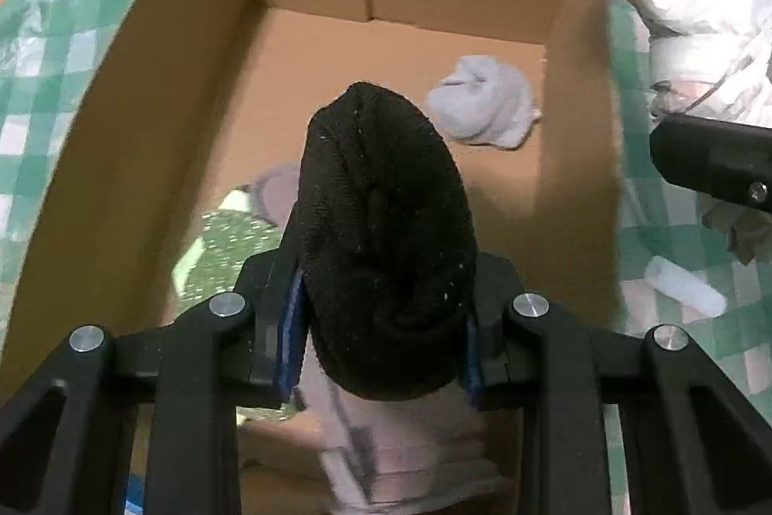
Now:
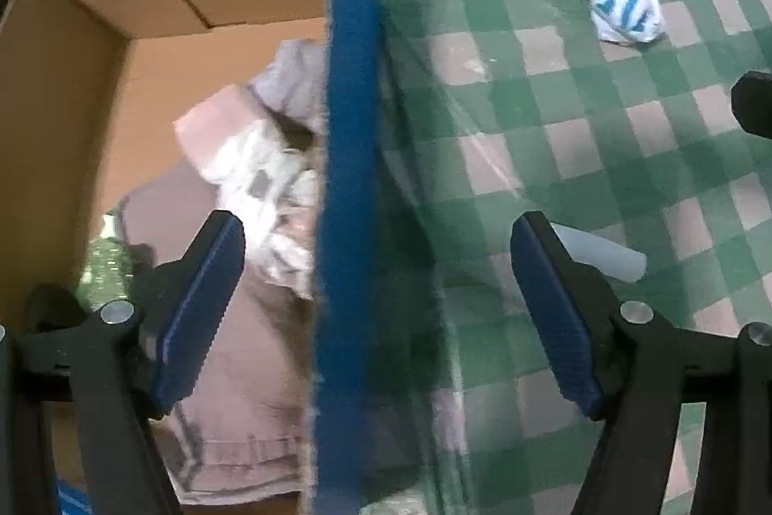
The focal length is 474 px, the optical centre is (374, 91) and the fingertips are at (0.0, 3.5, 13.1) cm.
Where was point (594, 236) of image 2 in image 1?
[689, 274]
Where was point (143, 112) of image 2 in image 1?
[279, 88]
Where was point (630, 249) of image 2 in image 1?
[714, 290]
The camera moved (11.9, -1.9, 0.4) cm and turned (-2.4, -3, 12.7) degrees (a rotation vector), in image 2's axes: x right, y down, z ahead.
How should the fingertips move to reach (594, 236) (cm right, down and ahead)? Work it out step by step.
Same point in image 1: (689, 274)
Lens distortion: too large to triangulate
Estimated depth ≈ 22.9 cm
Right of the camera ≈ 11.9 cm
Down from the camera ≈ 7.9 cm
Offset = (right, down, depth) − fingertips = (11.9, 7.9, 22.9) − (0.0, 3.5, 13.1) = (11.9, 4.4, 9.8) cm
Between the fingers? no
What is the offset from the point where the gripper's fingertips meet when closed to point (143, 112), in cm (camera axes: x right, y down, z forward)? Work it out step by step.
Same point in image 1: (279, 88)
Lens distortion: too large to triangulate
Estimated depth ≈ 31.3 cm
Right of the camera ≈ -16.6 cm
Down from the camera ≈ 1.5 cm
Offset = (right, down, depth) − fingertips = (-16.6, 1.5, 31.3) − (0.0, 3.5, 13.1) = (-16.6, -2.0, 18.2) cm
Between the fingers? no
